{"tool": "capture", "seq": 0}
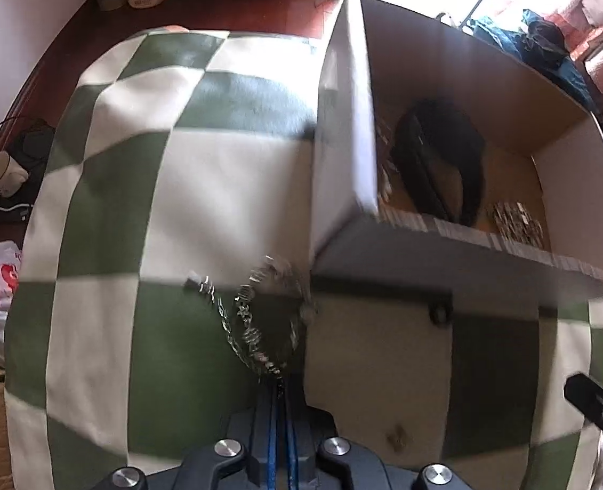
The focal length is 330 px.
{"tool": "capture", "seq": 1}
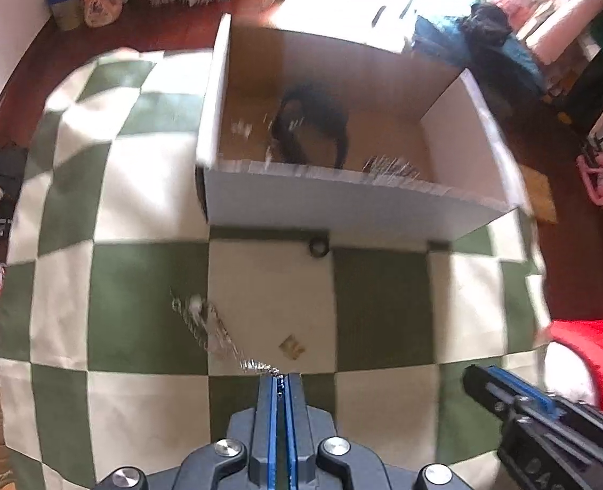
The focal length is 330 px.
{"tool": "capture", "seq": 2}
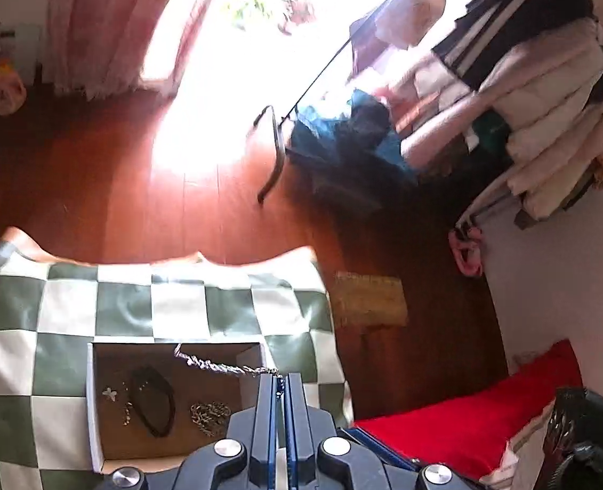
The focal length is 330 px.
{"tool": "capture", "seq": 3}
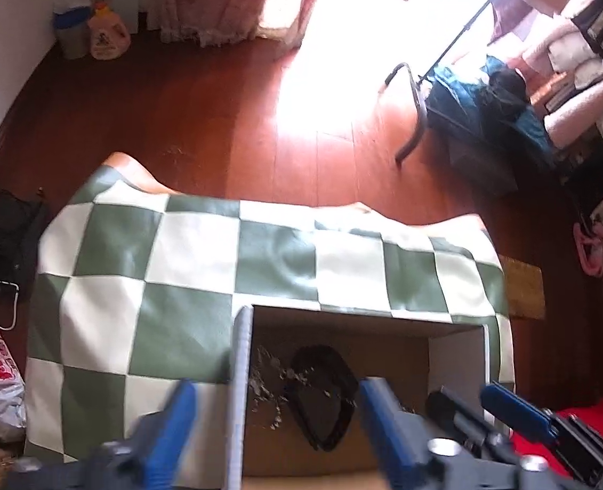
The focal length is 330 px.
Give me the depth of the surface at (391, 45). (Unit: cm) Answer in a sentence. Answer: Along the camera's viewing axis, the surface at (391, 45) is 136.7 centimetres out.
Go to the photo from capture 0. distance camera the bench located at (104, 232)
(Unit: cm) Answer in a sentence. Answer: The bench located at (104, 232) is at a depth of 14.5 centimetres.
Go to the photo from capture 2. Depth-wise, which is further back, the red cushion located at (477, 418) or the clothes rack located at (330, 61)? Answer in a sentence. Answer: Of the red cushion located at (477, 418) and the clothes rack located at (330, 61), the camera is farther from the clothes rack.
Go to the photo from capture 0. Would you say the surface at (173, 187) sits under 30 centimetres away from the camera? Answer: Yes.
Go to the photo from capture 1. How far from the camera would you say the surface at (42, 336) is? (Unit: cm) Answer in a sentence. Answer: The surface at (42, 336) has a depth from the camera of 16.7 centimetres.
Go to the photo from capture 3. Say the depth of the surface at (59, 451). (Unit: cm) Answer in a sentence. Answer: The distance between the camera and the surface at (59, 451) comes out to 17.5 centimetres.
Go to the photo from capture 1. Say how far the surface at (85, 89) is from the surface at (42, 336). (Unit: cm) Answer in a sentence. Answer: Taking depth into account, the surface at (85, 89) and the surface at (42, 336) are 24.2 centimetres apart.
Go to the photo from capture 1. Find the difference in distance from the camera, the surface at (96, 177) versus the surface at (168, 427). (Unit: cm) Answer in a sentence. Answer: The distance from the camera to the surface at (96, 177) exceeds that to the surface at (168, 427) by 3.9 centimetres.
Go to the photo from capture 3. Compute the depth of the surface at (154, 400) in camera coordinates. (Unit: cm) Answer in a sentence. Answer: The camera sees the surface at (154, 400) at a depth of 19.2 centimetres.
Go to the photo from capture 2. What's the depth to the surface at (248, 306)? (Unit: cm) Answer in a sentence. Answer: The surface at (248, 306) has a depth from the camera of 45.8 centimetres.
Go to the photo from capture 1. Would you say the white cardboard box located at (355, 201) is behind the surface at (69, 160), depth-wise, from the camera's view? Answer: No.
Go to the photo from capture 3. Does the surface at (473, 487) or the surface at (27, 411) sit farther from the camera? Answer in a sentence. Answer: Ranking the surface at (473, 487) and the surface at (27, 411) by depth, the farther comes out as the surface at (27, 411).
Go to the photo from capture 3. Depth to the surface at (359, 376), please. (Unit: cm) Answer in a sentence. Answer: By my estimate, the surface at (359, 376) is 23.9 centimetres from the camera.
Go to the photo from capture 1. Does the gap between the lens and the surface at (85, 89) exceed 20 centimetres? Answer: Yes.
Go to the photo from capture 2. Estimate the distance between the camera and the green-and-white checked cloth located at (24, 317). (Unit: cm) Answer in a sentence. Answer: The z-distance from the camera to the green-and-white checked cloth located at (24, 317) is 27.8 centimetres.
